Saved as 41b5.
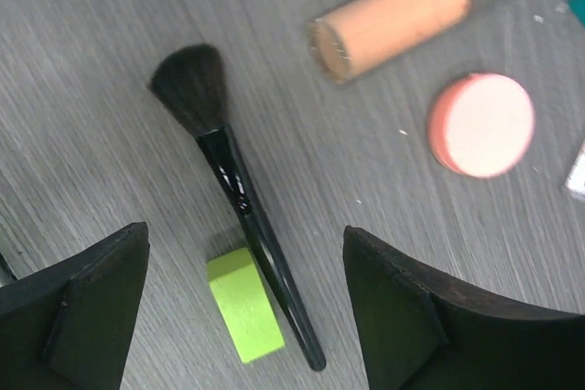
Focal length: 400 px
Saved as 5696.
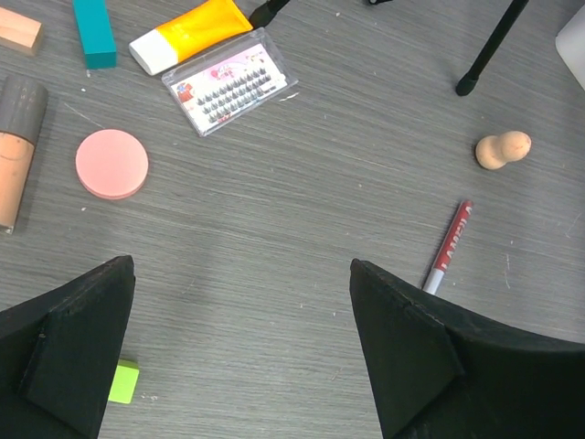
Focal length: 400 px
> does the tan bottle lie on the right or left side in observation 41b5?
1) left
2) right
2
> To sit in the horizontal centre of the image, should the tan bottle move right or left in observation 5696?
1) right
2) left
1
